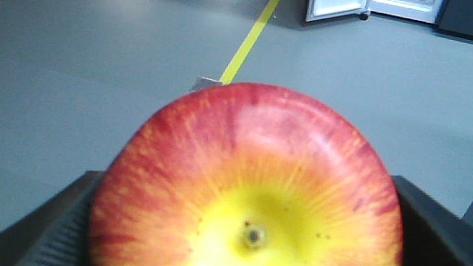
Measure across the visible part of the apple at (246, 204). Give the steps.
Actual size ≈ 6.8 cm
Edge pixels: (94, 204), (398, 204)
Size in the image = 398 - 94 = 304 px
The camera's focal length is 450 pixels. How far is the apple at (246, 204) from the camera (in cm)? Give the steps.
Depth = focal length * actual size / size in the image = 450 * 6.8 / 304 = 10.1 cm
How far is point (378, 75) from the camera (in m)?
2.10
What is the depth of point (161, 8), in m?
2.49
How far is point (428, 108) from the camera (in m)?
1.93
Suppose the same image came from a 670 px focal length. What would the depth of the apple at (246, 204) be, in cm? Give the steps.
Depth = focal length * actual size / size in the image = 670 * 6.8 / 304 = 15.0 cm
